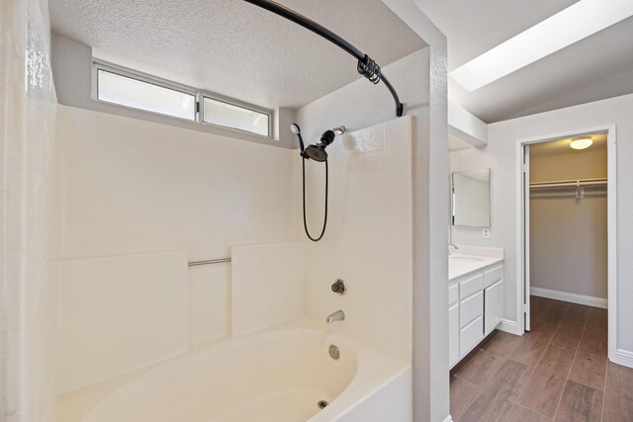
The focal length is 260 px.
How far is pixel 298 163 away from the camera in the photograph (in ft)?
7.11

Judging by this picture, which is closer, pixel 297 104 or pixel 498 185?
pixel 297 104

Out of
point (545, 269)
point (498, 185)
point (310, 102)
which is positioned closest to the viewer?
point (310, 102)

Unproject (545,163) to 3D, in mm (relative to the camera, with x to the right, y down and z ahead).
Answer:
(3618, -750, 4180)

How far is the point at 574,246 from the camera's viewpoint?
12.9ft

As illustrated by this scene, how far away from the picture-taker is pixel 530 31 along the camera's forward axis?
2223mm

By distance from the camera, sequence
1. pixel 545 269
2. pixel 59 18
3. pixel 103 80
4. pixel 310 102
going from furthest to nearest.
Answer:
pixel 545 269, pixel 310 102, pixel 103 80, pixel 59 18

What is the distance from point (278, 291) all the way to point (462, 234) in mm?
2612

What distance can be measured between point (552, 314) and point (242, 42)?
469 cm

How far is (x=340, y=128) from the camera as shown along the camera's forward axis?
181 cm

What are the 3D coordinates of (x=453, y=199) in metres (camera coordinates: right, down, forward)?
(1.75, -0.15, 3.38)

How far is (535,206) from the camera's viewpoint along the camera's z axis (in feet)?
14.1

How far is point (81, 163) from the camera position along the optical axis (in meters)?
1.33

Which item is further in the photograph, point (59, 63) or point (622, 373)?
point (622, 373)

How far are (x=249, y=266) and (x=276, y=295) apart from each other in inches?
12.9

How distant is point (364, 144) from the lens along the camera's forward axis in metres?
1.66

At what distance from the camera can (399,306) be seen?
1504mm

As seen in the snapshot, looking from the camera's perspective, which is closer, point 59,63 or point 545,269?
point 59,63

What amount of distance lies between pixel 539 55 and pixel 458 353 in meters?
2.65

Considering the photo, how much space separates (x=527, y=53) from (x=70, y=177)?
11.4ft

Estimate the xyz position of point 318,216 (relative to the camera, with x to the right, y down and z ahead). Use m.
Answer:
(0.02, 0.05, 2.01)

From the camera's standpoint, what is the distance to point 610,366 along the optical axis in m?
2.32

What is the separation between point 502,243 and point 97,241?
3.70m
